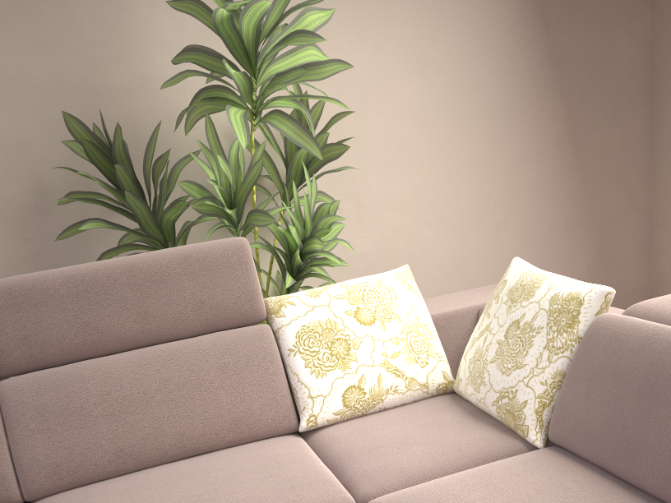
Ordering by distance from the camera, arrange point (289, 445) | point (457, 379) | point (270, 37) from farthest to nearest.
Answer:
point (270, 37) > point (457, 379) > point (289, 445)

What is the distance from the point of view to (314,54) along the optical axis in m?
2.75

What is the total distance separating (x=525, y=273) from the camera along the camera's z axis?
7.05 ft

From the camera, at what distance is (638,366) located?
5.25ft

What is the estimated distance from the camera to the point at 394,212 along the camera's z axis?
3.42m

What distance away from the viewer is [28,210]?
9.78ft

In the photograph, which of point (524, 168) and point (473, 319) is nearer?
point (473, 319)

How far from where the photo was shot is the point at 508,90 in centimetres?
354

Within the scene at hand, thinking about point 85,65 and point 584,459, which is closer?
point 584,459

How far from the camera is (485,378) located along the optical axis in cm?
204

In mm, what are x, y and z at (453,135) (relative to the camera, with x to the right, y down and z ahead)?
(520, -492, 3474)

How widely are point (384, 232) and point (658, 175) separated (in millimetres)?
1425

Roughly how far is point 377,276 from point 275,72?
0.75 meters

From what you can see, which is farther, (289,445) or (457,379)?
(457,379)

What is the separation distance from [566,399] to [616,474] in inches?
10.0

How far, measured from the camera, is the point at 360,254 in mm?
3389

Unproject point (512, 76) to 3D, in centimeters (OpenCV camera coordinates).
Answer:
(78, -75, 353)

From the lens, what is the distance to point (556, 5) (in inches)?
140

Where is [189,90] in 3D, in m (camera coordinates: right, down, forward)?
(-0.56, -0.59, 3.13)

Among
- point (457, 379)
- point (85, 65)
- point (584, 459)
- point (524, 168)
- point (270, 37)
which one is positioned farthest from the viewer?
point (524, 168)

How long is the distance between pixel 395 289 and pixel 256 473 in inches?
30.6

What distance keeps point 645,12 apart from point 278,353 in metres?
2.55

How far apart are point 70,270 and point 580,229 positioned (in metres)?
2.47
